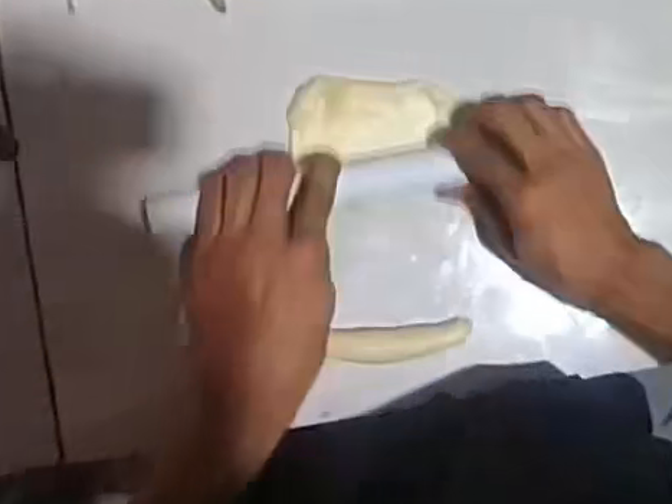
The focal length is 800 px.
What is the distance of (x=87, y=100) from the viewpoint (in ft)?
1.666

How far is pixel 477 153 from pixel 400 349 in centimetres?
13.9

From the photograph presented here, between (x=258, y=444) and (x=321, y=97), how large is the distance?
0.207m

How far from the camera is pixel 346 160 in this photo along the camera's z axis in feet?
1.641

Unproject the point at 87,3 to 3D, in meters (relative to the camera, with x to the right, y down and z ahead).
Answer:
(-0.142, -0.146, 0.501)

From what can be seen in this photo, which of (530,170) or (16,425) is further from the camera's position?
(16,425)

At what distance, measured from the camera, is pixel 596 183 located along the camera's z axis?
0.447 metres

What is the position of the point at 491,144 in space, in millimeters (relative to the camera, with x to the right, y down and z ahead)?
(89, -61, 447)

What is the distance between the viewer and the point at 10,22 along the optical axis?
0.503 meters

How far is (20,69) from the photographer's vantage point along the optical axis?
19.97 inches

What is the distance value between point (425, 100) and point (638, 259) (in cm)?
16.5

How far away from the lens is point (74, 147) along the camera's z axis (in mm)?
512

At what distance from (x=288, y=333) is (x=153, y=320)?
117 mm

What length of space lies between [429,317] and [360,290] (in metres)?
0.047

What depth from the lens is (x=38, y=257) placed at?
0.520 metres

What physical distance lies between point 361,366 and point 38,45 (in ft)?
0.886

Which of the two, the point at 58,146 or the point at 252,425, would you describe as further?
the point at 58,146

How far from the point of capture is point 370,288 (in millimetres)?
516

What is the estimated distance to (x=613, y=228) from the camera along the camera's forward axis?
440 millimetres

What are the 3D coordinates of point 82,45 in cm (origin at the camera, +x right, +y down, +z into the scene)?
(-14.6, -12.2, 50.5)

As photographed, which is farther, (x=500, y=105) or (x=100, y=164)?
(x=100, y=164)
